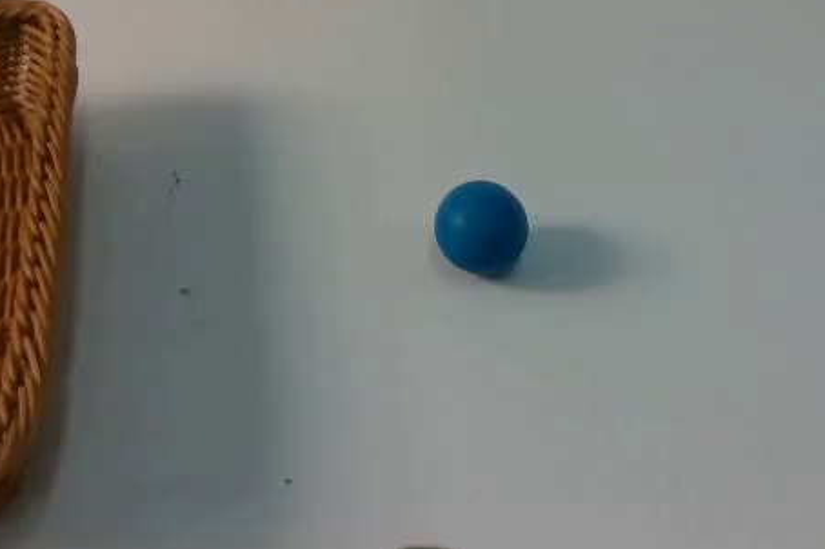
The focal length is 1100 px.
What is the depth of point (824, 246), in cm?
53.2
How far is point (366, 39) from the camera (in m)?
0.649
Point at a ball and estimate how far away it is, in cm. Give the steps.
Position in the image: (484, 228)
Edge pixels: (436, 212), (525, 242)
Size in pixels = sqrt((525 - 436)**2 + (242 - 212)**2) = 94 px
True size ~ 4.3 cm
Depth = focal length * true size / size in pixels = 1100 * 4.3 / 94 = 50.3 cm
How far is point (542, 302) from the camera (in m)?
0.514
